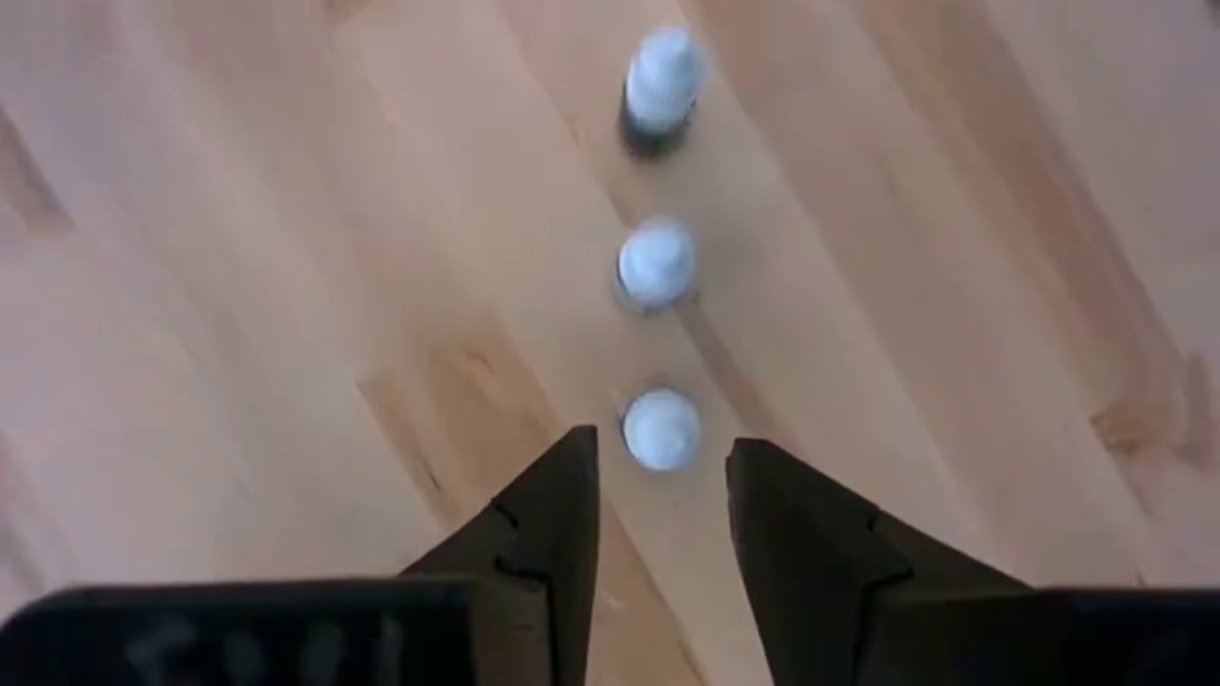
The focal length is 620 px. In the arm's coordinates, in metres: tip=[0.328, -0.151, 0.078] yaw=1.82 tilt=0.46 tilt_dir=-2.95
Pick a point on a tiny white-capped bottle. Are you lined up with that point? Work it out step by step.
Tiny white-capped bottle: pixel (662, 427)
Going straight down, the gripper lands at: (659, 449)
Gap right in the image ~ 0.001 m
Gap up in the image ~ 0.005 m
Image right, in the arm's axes = (cos(yaw), sin(yaw)) = (cos(1.82), sin(1.82)) = (-0.247, 0.969)
Image up, in the arm's axes = (-sin(yaw), cos(yaw)) = (-0.969, -0.247)
Move = gap right * image right + gap up * image up = 0.001 * (-0.247, 0.969) + 0.005 * (-0.969, -0.247) = (-0.005, 0.000) m
New position = tip + move = (0.328, -0.151) + (-0.005, 0.000) = (0.323, -0.151) m
Distance to move = sqrt((-0.005)**2 + 0.000**2) = 0.005 m
Lined up (within 0.02 m)? 0.005 < 0.02, so yes
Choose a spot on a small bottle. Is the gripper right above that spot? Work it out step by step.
Small bottle: pixel (668, 67)
Going straight down, the gripper lands at: (659, 449)
Gap right in the image ~ 0.003 m
Gap up in the image ~ 0.084 m
Image right, in the arm's axes = (cos(yaw), sin(yaw)) = (cos(1.82), sin(1.82)) = (-0.247, 0.969)
Image up, in the arm's axes = (-sin(yaw), cos(yaw)) = (-0.969, -0.247)
Move = gap right * image right + gap up * image up = 0.003 * (-0.247, 0.969) + 0.084 * (-0.969, -0.247) = (-0.082, -0.018) m
New position = tip + move = (0.328, -0.151) + (-0.082, -0.018) = (0.246, -0.169) m
Distance to move = sqrt((-0.082)**2 + (-0.018)**2) = 0.084 m
Lined up (within 0.02 m)? 0.084 >= 0.02, so no
